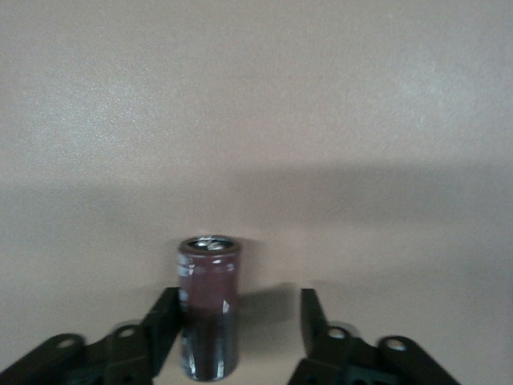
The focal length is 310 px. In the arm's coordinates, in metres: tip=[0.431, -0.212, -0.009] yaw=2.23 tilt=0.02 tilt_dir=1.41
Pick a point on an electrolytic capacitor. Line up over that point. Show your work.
Electrolytic capacitor: at (208, 318)
Going straight down, the gripper lands at: (239, 313)
Gap right in the image: about -0.011 m
Gap up in the image: about 0.012 m
Image right, in the arm's axes = (cos(yaw), sin(yaw)) = (cos(2.23), sin(2.23)) = (-0.612, 0.790)
Image up, in the arm's axes = (-sin(yaw), cos(yaw)) = (-0.790, -0.612)
Move = gap right * image right + gap up * image up = -0.011 * (-0.612, 0.790) + 0.012 * (-0.790, -0.612) = (-0.003, -0.016) m
Target = tip + move = (0.431, -0.212) + (-0.003, -0.016) = (0.428, -0.228) m
Length of the move = sqrt((-0.003)^2 + (-0.016)^2) = 0.016 m
Already lined up (within 0.02 m)? 0.016 < 0.02, so yes
